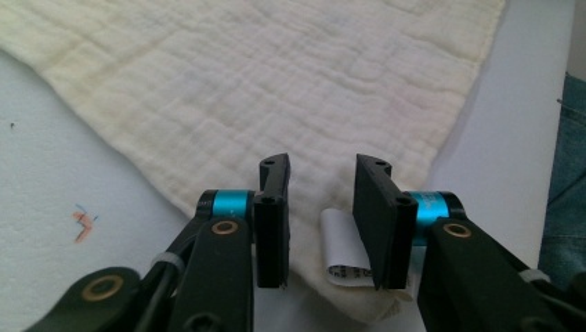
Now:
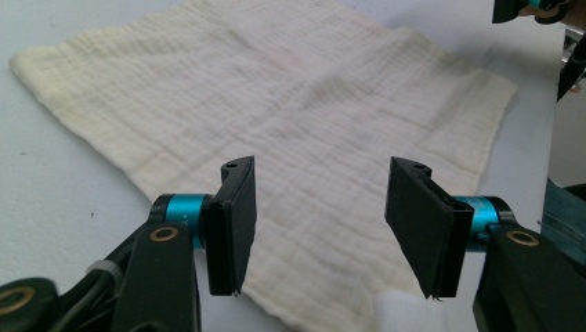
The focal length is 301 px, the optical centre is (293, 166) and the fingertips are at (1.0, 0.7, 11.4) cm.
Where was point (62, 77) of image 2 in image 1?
out of view
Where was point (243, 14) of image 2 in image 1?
out of view
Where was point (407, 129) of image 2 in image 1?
[390, 14]
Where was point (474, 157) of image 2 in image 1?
[474, 41]
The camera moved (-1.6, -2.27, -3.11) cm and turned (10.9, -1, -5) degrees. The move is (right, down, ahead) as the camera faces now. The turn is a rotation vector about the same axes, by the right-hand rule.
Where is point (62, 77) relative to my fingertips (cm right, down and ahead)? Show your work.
In image 1: out of view, so can't triangulate
Depth by eye ≈ 20.2 cm
Right of the camera ≈ -15.7 cm
Down from the camera ≈ -6.0 cm
From the fingertips = (right, down, depth) - fingertips = (-15.7, -6.0, 20.2) - (1.0, 0.7, 11.4) = (-16.7, -6.7, 8.8) cm
Between the fingers? no
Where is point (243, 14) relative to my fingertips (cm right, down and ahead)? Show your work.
In image 1: out of view, so can't triangulate
Depth by eye ≈ 29.4 cm
Right of the camera = (x - centre x) * depth / focal length = (243 - 293) * 29.4 / 301 = -4.9 cm
Down from the camera = (y - centre y) * depth / focal length = (14 - 166) * 29.4 / 301 = -14.8 cm
From the fingertips = (right, down, depth) - fingertips = (-4.9, -14.8, 29.4) - (1.0, 0.7, 11.4) = (-5.9, -15.5, 18.0) cm
Between the fingers? no
